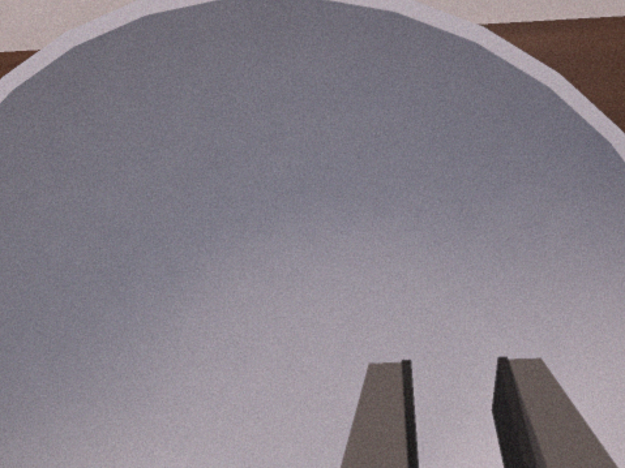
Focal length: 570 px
(1) How far does pixel (59, 1) lie from the point of view of this shot?
Solution: Looks like 16.3 centimetres.
(2) Which is at a greater distance from the camera, pixel (16, 73) or pixel (166, 187)?
Solution: Pixel (166, 187) lies farther out.
(3) For my depth test, please say which of pixel (176, 3) and the bowl @ (253, 274) is the farther object.
Solution: The bowl @ (253, 274) is further.
(4) Camera distance of pixel (185, 111)?
Solution: It's about 14.1 centimetres away.
(5) Where along the depth axis is pixel (215, 428), counting from the camera?
Solution: 17.5 centimetres.
(6) If I drew a straight line from pixel (59, 1) to the bowl @ (253, 274), how long would it be?
Solution: roughly 8.7 centimetres
